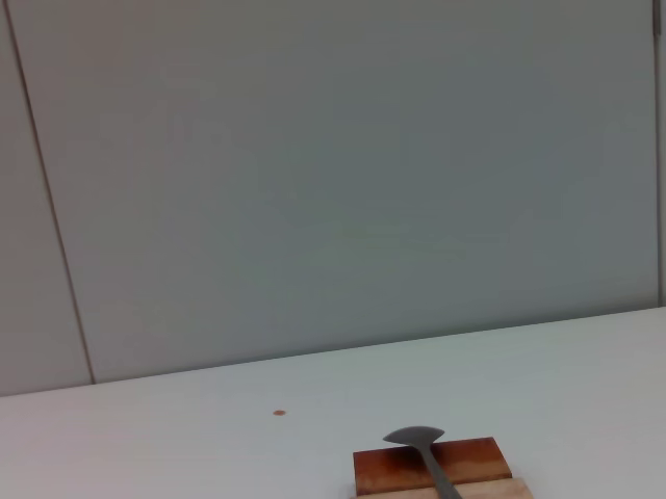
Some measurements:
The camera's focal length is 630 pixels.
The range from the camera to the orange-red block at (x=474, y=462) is 10.0 inches.
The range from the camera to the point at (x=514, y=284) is 17.5 inches.
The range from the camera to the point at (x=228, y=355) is 17.7 inches.
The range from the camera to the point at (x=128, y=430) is 14.5 inches.
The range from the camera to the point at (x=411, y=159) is 16.5 inches.
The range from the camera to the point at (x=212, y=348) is 17.6 inches.
